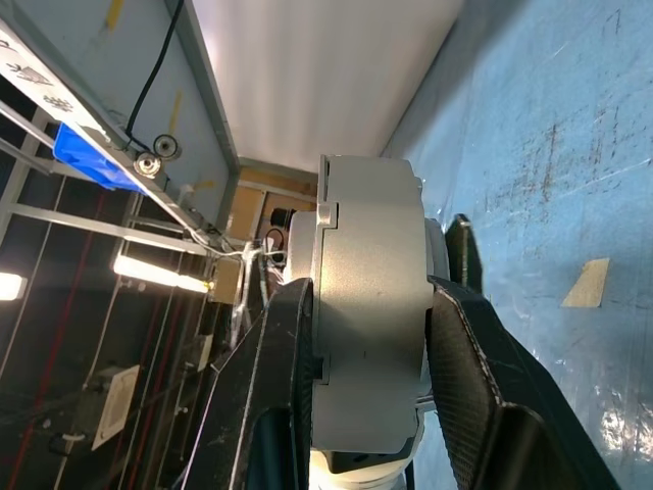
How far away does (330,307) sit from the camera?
0.295 ft

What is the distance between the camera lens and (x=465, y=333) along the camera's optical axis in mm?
71

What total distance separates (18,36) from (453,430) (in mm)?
413

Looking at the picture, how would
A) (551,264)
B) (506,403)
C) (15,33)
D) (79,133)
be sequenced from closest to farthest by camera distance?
1. (506,403)
2. (551,264)
3. (15,33)
4. (79,133)

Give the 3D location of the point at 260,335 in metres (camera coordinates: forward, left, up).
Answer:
(0.073, 0.011, -0.016)

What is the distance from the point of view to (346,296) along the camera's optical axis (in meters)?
0.090

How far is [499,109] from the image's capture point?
0.376m

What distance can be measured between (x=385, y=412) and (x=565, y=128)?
0.244 m

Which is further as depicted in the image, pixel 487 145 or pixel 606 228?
pixel 487 145

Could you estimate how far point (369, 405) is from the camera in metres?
0.095

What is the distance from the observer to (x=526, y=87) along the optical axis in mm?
327

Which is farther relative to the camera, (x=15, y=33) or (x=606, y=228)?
(x=15, y=33)

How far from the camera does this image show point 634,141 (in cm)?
19.8

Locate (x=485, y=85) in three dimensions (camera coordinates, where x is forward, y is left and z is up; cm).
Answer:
(43.4, -17.8, 17.6)

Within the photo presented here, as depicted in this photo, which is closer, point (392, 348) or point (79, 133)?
point (392, 348)

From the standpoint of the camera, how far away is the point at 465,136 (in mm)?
457

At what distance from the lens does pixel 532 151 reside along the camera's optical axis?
29.1cm

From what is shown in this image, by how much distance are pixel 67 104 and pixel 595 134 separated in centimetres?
47.1

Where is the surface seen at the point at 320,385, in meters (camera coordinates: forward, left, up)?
(0.093, 0.000, -0.032)

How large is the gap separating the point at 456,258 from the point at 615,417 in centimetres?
12.0

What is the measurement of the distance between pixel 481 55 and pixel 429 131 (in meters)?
0.176

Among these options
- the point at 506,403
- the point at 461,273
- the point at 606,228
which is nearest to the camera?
the point at 506,403

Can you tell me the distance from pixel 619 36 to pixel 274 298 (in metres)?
0.266
